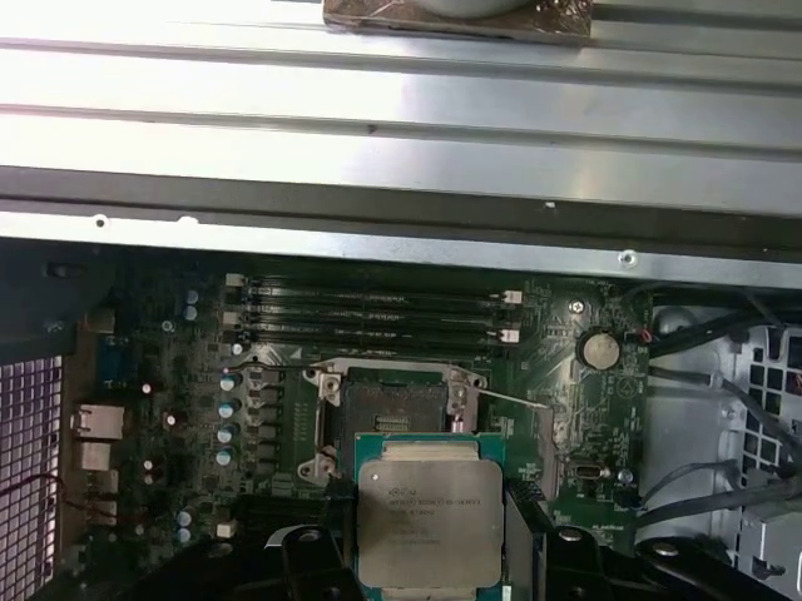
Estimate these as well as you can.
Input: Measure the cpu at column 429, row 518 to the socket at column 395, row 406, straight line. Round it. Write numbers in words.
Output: Thirteen centimetres.
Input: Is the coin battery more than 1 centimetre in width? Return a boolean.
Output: True
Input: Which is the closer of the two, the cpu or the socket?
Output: The cpu.
